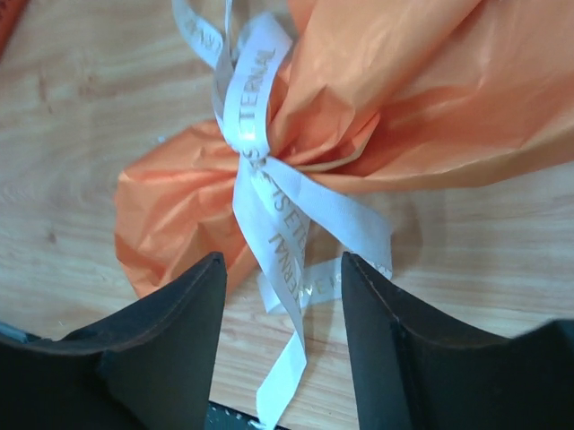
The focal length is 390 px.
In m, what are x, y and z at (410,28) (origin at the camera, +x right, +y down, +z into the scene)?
(0.047, -0.072, 0.146)

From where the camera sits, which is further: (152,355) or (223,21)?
(223,21)

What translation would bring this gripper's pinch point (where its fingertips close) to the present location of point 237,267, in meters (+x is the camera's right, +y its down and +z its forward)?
(-0.024, 0.016, 0.092)

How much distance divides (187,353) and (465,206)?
0.173 metres

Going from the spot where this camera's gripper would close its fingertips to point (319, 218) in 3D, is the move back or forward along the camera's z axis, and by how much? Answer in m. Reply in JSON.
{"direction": "forward", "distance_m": 0.051}

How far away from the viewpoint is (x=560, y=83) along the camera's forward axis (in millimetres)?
130

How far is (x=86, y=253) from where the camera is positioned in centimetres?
38.6

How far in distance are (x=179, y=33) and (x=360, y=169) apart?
22.6 centimetres

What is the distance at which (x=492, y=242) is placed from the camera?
0.202 meters

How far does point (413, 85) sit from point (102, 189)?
1.019 feet

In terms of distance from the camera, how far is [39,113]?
42.9 cm

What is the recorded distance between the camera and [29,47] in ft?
1.441

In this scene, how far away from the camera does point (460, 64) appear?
0.154 meters

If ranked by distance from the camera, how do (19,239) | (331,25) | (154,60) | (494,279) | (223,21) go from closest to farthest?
1. (331,25)
2. (494,279)
3. (223,21)
4. (154,60)
5. (19,239)

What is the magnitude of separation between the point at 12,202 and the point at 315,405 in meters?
0.435

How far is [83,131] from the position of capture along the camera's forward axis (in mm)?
386

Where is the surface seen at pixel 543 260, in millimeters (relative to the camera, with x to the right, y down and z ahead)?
(128, 23, 191)

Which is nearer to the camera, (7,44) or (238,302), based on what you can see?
(238,302)

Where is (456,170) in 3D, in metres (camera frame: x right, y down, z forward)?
(0.067, -0.018, 0.152)

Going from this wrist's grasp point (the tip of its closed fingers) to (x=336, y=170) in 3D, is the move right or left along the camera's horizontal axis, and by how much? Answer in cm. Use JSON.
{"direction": "right", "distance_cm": 3.1}

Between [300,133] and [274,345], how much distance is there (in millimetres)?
156

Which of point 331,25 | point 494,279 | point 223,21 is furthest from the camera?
point 223,21

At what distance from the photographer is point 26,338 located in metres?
0.445

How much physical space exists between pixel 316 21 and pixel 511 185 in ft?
0.423

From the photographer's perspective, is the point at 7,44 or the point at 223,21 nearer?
the point at 223,21

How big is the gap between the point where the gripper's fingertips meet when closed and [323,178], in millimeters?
59

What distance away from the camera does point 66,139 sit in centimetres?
40.2
